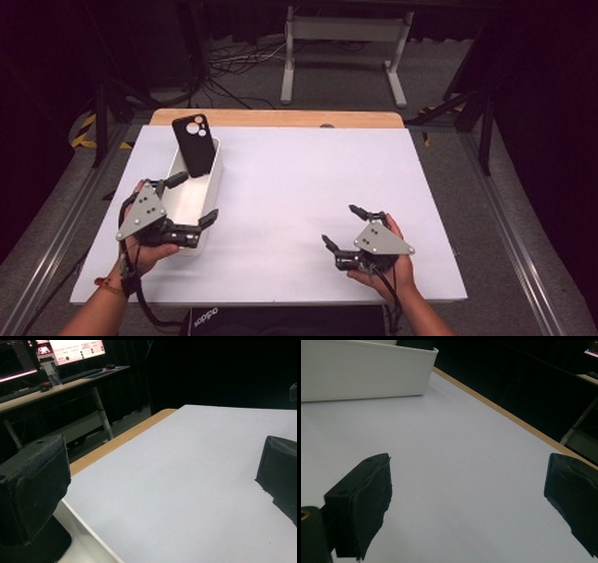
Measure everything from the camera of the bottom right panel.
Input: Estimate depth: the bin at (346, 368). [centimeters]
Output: Approximately 29.6 cm.
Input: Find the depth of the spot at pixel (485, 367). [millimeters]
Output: Approximately 1561 mm.
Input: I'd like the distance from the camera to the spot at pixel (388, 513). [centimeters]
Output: Approximately 19.7 cm.
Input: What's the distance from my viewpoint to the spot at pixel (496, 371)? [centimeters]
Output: Approximately 152.6 cm.
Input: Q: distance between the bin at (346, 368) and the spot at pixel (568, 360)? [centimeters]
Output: Approximately 201.1 cm.
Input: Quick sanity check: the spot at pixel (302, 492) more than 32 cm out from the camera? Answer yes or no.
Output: No.
